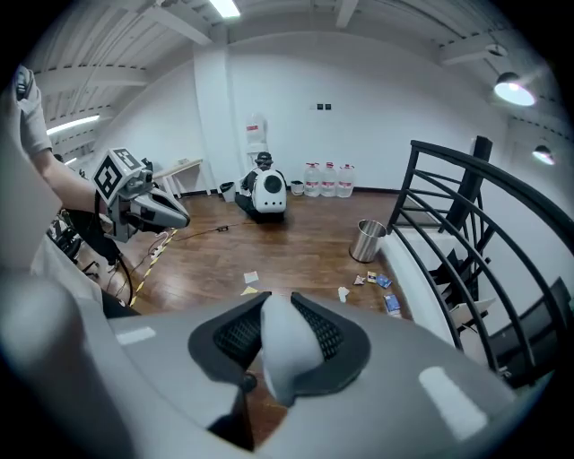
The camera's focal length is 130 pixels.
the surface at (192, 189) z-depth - 2.6 metres
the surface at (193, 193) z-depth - 2.7 metres
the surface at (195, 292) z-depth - 0.9 metres
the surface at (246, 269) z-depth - 1.1 metres
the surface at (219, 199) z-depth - 2.4 metres
